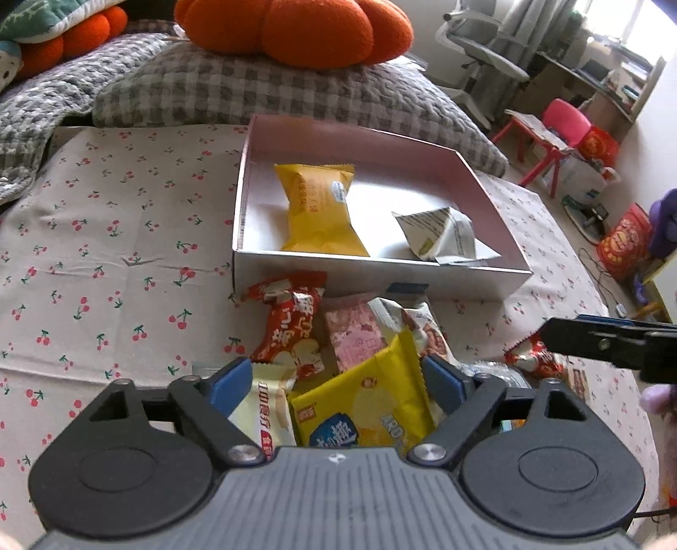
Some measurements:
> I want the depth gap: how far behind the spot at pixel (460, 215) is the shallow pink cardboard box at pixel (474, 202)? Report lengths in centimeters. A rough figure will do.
That's about 8 cm.
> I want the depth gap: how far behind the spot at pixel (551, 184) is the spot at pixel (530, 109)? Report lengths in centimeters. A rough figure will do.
That's about 33 cm.
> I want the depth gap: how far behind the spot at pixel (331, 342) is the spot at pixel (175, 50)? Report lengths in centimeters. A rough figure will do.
That's about 12 cm.
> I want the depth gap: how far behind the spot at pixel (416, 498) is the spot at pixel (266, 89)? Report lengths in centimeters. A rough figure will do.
That's about 29 cm.
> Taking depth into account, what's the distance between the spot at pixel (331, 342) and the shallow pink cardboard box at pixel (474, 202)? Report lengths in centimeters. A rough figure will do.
Roughly 25 cm in a straight line.
